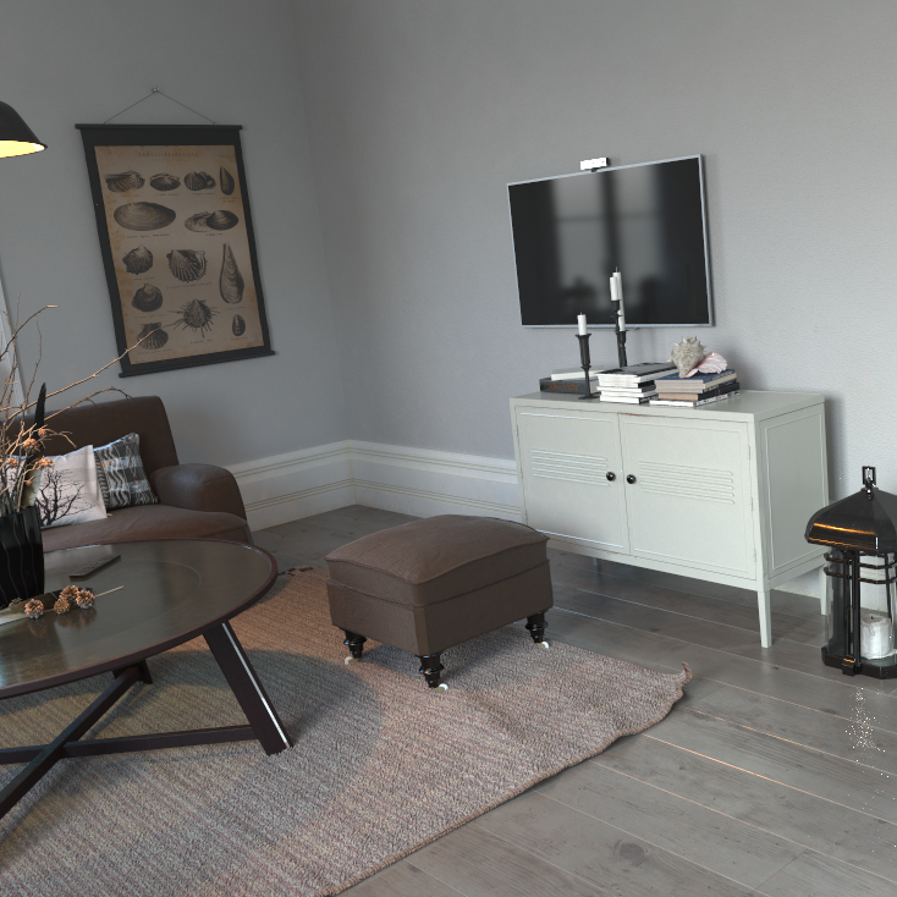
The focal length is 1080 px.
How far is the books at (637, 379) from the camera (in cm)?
380.3
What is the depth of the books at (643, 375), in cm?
379.9
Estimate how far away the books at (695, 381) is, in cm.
363.8
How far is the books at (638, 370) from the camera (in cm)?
380.3
